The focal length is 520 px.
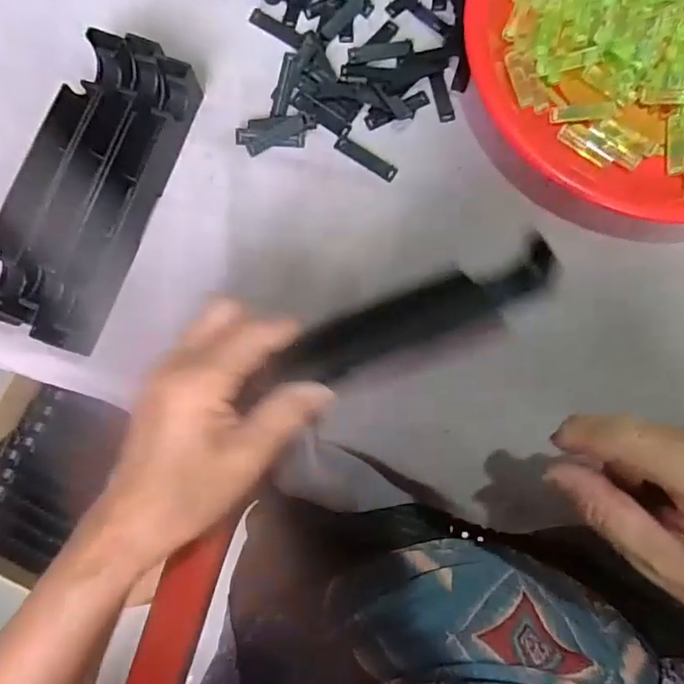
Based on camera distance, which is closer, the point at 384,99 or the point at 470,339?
the point at 470,339

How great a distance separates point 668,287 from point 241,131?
303 millimetres

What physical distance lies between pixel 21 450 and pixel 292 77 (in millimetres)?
627

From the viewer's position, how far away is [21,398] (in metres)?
0.727

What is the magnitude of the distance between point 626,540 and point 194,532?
0.624ft

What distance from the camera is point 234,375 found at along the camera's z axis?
0.806 ft

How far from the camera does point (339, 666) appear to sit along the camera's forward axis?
11.42 inches

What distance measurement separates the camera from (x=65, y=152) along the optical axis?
346mm

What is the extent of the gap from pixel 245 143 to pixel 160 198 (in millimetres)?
68

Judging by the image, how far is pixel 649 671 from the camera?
30.7 cm

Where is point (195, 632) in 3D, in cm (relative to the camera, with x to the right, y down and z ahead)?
(-9.5, 19.2, 33.2)

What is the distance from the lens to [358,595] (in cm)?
32.8

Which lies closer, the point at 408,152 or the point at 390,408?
the point at 390,408

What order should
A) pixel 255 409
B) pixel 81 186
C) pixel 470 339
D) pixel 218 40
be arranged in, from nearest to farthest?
pixel 255 409
pixel 470 339
pixel 81 186
pixel 218 40

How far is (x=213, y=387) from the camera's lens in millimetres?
240

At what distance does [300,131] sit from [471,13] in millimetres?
135

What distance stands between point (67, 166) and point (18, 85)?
0.104 m

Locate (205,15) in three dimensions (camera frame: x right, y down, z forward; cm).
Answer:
(-9.5, -22.9, 39.0)

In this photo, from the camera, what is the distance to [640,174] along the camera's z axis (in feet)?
1.125

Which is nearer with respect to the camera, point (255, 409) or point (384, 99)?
point (255, 409)

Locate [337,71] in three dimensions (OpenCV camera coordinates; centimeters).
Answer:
(-0.2, -18.3, 37.0)

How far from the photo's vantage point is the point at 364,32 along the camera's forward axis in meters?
0.379

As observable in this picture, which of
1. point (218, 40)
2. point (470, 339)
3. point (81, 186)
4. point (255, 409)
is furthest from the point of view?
point (218, 40)
